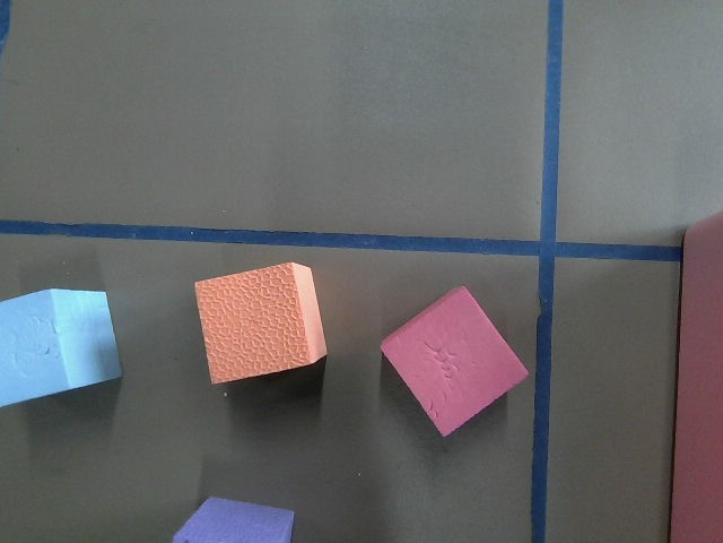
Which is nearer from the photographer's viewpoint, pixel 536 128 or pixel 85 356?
pixel 85 356

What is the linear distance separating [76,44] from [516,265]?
35.4 cm

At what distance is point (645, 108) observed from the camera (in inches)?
13.86

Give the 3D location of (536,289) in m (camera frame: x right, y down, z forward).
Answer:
(0.116, 0.013, 0.351)

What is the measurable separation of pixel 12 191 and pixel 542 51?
0.390m

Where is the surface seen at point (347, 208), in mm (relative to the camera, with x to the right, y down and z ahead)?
(-11, -42, 362)

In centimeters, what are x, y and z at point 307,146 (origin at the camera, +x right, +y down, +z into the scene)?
(-3.9, -8.6, 36.7)

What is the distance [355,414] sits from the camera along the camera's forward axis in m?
0.354

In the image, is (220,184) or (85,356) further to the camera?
(220,184)

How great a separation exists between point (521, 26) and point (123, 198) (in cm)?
30.4

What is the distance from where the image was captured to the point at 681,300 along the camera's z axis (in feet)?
1.128

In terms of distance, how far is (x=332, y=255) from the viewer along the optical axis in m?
0.361

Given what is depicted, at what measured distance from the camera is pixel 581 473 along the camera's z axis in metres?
0.343

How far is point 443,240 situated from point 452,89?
0.344 ft

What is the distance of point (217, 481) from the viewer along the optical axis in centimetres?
35.8

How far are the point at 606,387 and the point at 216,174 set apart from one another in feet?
0.992

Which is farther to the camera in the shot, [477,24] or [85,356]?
[477,24]

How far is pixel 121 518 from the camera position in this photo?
36.1 centimetres

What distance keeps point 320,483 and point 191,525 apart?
84 mm

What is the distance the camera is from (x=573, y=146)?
35.4 centimetres

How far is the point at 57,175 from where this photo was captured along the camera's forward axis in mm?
377
